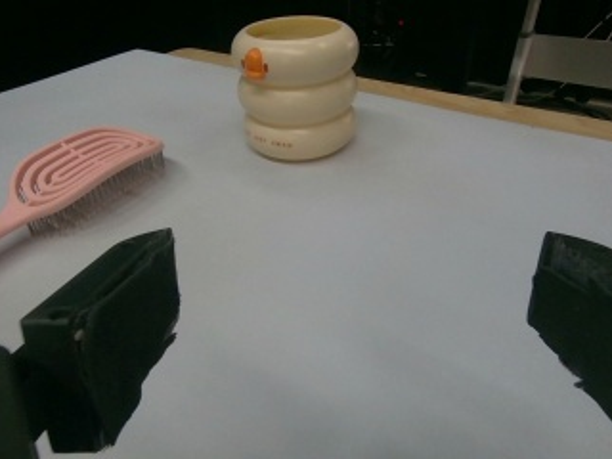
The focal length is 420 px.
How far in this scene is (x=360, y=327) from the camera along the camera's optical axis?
21.8 centimetres

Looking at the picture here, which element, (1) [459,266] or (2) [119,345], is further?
(1) [459,266]

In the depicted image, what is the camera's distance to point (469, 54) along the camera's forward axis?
1623 millimetres

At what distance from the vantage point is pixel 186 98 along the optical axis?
0.490 meters

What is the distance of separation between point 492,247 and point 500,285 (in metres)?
0.033

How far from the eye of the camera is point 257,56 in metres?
0.303

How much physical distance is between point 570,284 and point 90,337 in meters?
0.084

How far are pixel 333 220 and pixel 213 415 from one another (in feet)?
0.497

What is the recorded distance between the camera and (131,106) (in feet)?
1.576

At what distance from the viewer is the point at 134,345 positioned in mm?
75

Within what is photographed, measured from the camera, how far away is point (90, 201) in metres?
0.309

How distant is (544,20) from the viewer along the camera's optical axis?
4.933 ft

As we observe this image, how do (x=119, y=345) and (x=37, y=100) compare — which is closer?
(x=119, y=345)

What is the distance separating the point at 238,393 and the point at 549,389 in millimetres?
142

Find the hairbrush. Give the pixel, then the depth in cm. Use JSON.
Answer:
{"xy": [69, 188], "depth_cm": 28.3}

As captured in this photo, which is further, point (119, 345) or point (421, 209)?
point (421, 209)

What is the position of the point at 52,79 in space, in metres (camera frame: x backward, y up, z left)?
(-0.574, 0.207, 0.349)

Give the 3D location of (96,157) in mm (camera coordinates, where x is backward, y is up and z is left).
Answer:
(-312, 54, 157)
